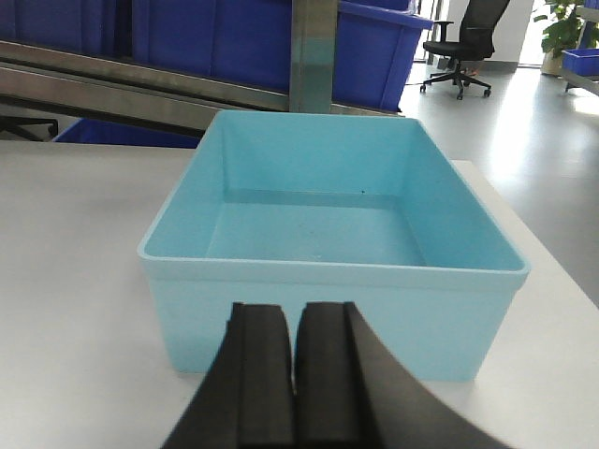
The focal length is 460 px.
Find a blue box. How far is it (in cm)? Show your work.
Position in the image: (420, 317)
Edges: (143, 240), (521, 251)
Size in the image = √((521 − 143)² + (251 − 240)²) = 378 px
Physical size ≈ 24.1 cm
Distance from the camera = focal length × physical size ÷ size in the image = 460 × 24.1 ÷ 378 = 29.3 cm
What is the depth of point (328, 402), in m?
0.081
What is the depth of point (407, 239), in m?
0.494
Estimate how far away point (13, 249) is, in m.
0.455
